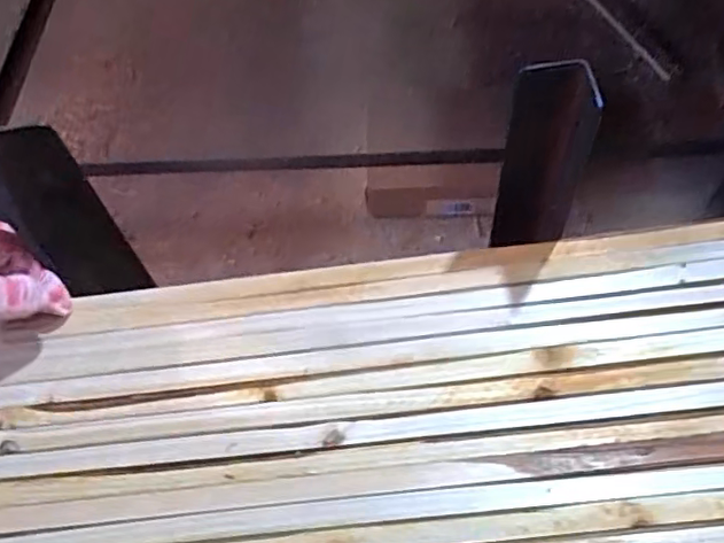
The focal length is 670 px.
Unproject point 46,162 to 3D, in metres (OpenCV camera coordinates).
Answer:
(-0.185, -0.064, 0.401)

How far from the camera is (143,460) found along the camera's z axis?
386 mm

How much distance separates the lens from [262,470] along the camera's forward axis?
38.0 cm

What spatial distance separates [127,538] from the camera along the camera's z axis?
36.3 centimetres

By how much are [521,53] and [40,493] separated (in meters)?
1.451

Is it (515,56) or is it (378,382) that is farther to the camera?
(515,56)

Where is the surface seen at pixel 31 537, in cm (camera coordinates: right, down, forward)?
(-18.1, 14.6, 36.6)

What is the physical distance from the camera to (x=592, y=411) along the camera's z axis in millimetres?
389

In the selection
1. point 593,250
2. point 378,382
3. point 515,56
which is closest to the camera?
point 378,382

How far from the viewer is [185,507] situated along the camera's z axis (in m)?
0.370

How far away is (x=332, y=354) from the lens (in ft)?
1.374

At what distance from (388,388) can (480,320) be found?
0.075 meters

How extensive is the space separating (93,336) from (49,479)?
91 millimetres

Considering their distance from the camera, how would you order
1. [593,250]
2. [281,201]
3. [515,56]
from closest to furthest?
[593,250] → [281,201] → [515,56]

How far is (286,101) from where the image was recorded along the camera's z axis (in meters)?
1.620

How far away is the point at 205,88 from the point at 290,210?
1.656 ft

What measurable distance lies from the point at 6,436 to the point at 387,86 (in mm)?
1328

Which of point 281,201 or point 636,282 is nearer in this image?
point 636,282

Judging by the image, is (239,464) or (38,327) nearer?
(239,464)

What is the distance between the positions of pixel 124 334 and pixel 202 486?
0.116 metres

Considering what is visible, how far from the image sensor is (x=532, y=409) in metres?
0.392

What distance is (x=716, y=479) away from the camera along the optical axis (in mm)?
364

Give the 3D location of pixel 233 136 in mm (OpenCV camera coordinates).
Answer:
(-294, -309, 1562)
